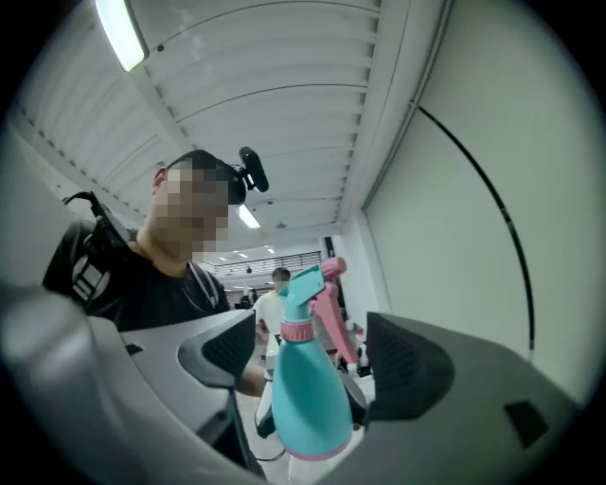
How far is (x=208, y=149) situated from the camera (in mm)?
1282

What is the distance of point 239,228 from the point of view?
3.30 m

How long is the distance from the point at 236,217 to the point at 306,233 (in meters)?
1.68

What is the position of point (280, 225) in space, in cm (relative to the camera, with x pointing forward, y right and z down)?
(251.0, -47.8, -29.9)

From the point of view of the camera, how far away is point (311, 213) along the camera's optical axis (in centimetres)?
300.9

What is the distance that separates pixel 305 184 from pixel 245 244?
233.8 centimetres

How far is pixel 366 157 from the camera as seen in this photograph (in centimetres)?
144.9

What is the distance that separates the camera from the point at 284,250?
6.80 meters

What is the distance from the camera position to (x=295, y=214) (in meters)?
2.96

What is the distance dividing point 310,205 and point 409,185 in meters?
1.80

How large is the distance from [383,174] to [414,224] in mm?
755

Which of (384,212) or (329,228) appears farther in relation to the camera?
(329,228)

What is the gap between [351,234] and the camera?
2.76m

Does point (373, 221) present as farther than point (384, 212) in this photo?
Yes

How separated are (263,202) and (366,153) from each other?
70.31 inches

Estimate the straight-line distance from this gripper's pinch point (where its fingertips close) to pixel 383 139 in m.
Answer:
1.73

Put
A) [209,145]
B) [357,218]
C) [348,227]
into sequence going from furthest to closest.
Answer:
[348,227], [357,218], [209,145]

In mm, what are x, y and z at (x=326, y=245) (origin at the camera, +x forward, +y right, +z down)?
(6210, 818, 140)

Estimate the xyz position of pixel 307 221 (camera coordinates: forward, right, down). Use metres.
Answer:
(3.292, -0.006, -0.500)

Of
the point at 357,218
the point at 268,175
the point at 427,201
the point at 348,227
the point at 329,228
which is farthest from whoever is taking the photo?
the point at 329,228

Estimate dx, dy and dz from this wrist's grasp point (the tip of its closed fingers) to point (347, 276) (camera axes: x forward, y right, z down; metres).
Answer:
(3.465, 1.053, 0.815)

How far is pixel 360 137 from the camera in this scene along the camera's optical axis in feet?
4.57

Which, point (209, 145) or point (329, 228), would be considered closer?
point (209, 145)

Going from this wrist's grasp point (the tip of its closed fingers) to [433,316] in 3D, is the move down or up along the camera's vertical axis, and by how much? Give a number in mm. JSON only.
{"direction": "down", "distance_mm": 684}

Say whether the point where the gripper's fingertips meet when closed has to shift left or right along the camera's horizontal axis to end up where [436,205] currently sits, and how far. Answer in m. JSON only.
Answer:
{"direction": "right", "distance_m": 1.070}

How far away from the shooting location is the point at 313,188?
90.55 inches

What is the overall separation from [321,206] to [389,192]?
56.45 inches
